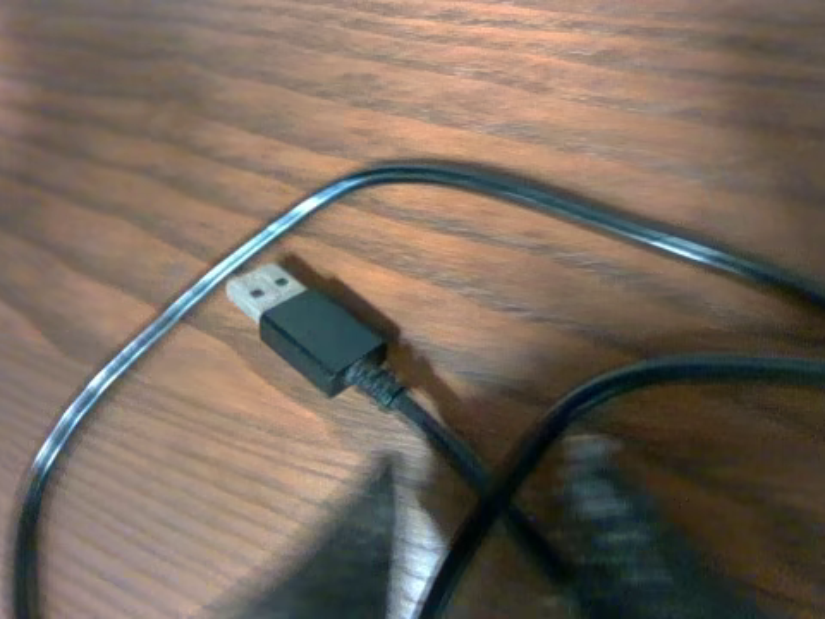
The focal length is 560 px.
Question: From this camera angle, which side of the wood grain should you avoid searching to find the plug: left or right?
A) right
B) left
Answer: A

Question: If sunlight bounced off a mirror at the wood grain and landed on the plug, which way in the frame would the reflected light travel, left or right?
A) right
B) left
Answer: B

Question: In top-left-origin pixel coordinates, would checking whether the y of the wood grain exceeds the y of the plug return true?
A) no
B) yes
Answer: A

